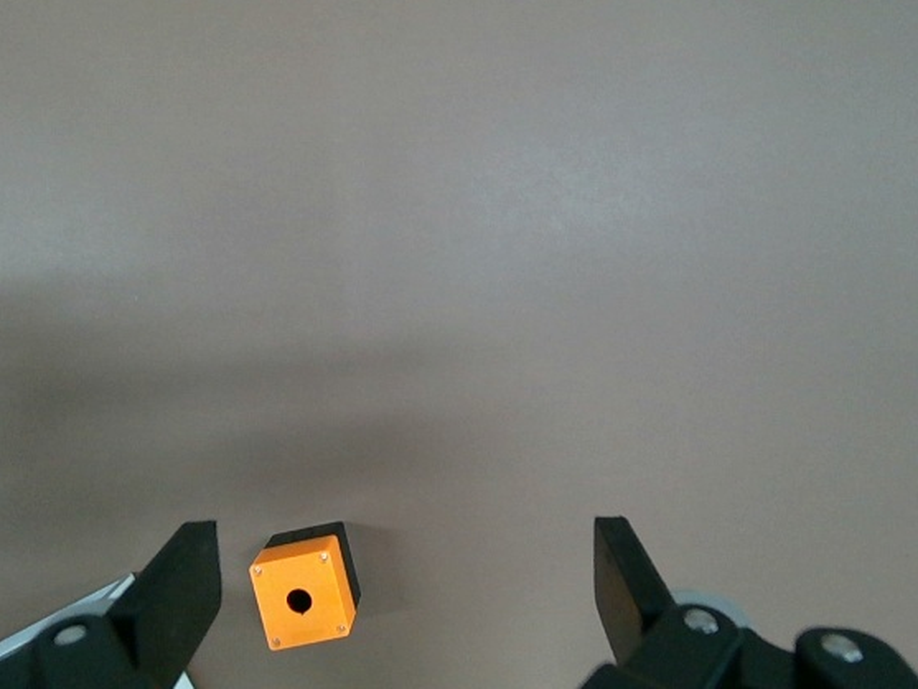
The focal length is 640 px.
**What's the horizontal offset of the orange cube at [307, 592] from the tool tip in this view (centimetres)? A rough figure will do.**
11 centimetres left

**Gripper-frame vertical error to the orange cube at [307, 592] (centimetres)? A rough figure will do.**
23 centimetres down

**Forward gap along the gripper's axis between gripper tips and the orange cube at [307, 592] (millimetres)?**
351 millimetres

